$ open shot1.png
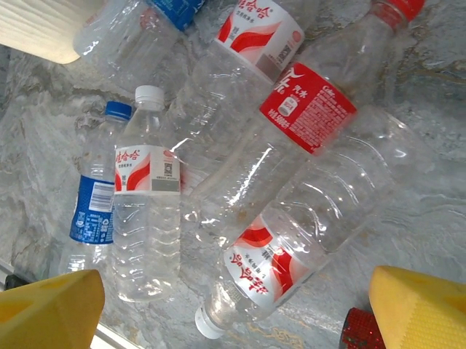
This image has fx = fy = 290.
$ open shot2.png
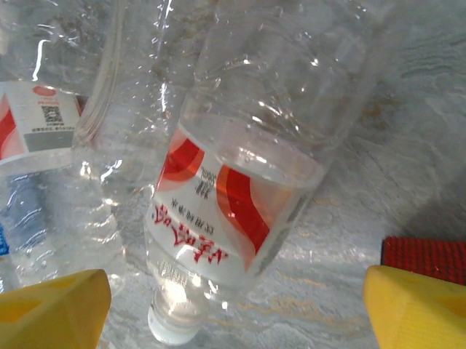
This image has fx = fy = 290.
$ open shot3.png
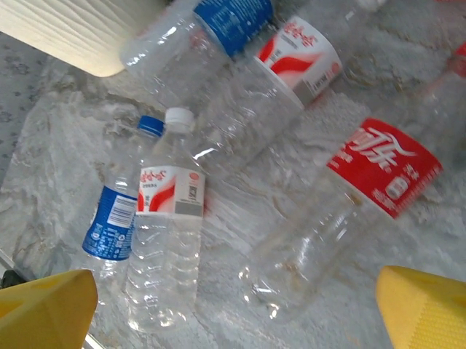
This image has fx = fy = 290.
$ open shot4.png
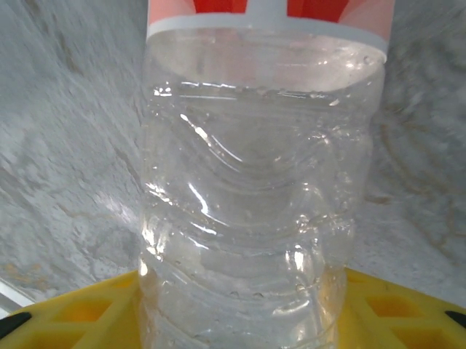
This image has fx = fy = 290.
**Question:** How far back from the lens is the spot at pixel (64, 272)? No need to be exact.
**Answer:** About 210 mm.

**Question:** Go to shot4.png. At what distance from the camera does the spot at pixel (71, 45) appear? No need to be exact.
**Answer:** It's 201 mm away.

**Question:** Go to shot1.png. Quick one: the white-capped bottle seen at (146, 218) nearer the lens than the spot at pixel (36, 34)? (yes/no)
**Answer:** Yes

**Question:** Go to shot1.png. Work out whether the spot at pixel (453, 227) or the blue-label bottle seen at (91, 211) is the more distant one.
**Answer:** It's the blue-label bottle seen at (91, 211).

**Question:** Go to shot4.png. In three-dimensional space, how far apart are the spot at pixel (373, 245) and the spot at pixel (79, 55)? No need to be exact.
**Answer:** I get 245 mm.

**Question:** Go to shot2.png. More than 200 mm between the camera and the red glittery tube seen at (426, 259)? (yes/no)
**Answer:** No

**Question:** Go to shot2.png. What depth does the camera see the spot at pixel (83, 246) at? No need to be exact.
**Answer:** 254 mm, roughly.

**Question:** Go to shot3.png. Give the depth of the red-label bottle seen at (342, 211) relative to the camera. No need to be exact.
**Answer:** It's 246 mm away.

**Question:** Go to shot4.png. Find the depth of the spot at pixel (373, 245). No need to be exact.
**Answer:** Approximately 192 mm.

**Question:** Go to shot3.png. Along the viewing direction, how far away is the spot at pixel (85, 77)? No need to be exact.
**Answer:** Maybe 523 mm.

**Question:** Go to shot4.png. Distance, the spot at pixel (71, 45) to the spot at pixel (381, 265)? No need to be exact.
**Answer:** About 266 mm apart.

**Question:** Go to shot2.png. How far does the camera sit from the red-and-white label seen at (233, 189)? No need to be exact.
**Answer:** The red-and-white label seen at (233, 189) sits about 97 mm away.

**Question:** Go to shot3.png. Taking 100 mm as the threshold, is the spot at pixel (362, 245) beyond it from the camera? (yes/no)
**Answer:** Yes

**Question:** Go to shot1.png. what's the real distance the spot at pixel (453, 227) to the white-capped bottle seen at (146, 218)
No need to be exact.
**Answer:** Around 261 mm, point to point.

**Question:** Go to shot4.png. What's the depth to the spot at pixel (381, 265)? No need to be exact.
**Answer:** 192 mm, roughly.

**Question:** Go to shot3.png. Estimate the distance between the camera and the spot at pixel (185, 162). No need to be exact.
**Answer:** 292 mm.

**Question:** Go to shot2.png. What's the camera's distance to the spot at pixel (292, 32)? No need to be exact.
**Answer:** About 139 mm.

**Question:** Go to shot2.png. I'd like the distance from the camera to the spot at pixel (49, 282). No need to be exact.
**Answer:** The spot at pixel (49, 282) sits about 79 mm away.

